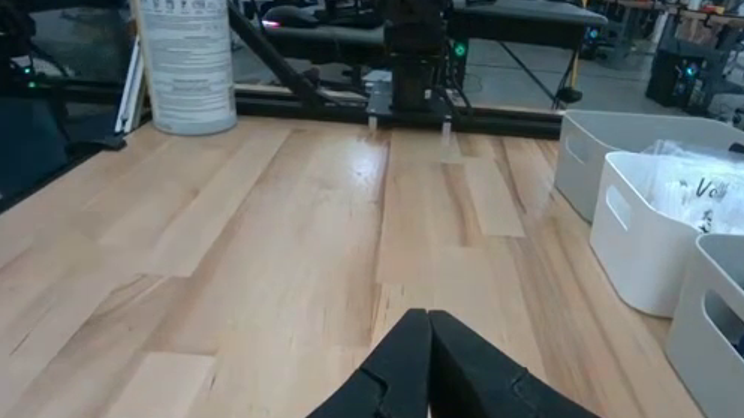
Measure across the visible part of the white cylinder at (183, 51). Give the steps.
Physical size ≈ 9.9 cm
Opposite edges: (145, 55), (230, 48)
Apparent size = √((230 - 145)² + (55 - 48)²) = 85 px
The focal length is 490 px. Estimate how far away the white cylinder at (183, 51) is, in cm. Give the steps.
Distance from the camera = focal length · physical size / apparent size = 490 · 9.9 / 85 = 57.1 cm
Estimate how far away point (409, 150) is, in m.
0.633
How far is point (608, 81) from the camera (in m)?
5.432
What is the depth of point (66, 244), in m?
0.386
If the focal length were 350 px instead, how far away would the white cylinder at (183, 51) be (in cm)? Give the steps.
Distance from the camera = focal length · physical size / apparent size = 350 · 9.9 / 85 = 40.8 cm
